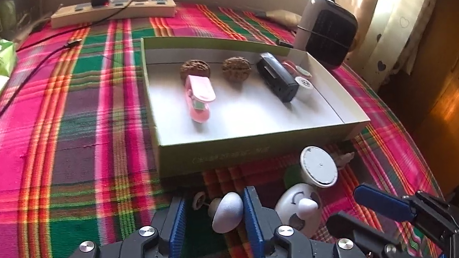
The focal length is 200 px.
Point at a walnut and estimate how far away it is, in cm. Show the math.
Pixel: (236, 69)
Opposite edges: (222, 69), (251, 69)
Size in pixels = 251 − 222 = 29 px
Physical size ≈ 3.2 cm
Distance from the camera = focal length × physical size ÷ size in pixels = 200 × 3.2 ÷ 29 = 22.1 cm
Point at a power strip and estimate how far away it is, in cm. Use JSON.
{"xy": [154, 8], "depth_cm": 31.4}
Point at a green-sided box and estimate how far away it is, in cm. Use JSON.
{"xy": [249, 125], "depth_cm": 18.5}
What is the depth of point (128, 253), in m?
0.063
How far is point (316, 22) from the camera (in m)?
0.275
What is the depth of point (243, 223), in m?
0.127
